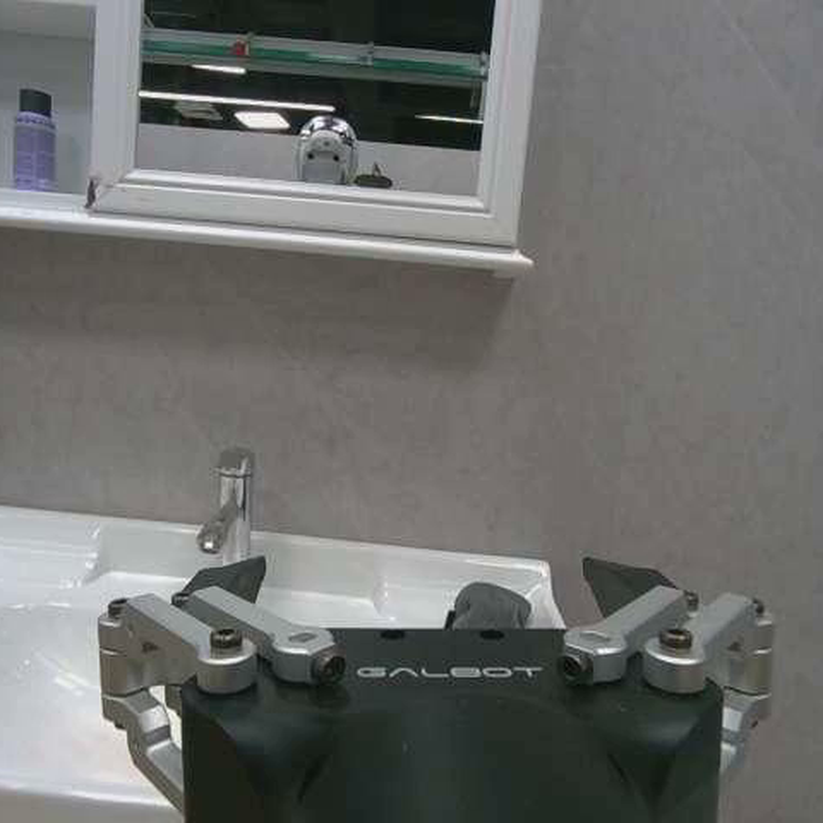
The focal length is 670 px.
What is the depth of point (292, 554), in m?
0.879
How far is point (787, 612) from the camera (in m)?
0.885
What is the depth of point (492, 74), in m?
0.713
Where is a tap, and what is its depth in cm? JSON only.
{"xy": [227, 532], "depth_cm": 74.6}
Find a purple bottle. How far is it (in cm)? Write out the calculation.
Position in the image: (33, 144)
Endpoints: (35, 90), (35, 189)
Apparent span = 189 - 90 = 99 px
Real span ≈ 11.5 cm
Depth = focal length · real span / apparent span = 670 · 11.5 / 99 = 77.8 cm
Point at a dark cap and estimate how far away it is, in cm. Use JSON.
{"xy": [33, 102], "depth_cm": 77.7}
